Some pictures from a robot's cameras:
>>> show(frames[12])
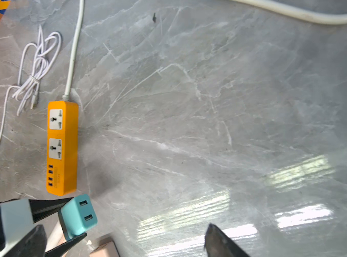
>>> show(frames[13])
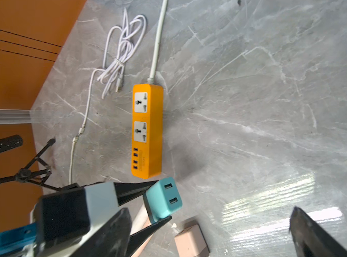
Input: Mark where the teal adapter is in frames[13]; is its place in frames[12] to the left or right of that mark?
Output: left
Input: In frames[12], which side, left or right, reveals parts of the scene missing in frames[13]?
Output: right
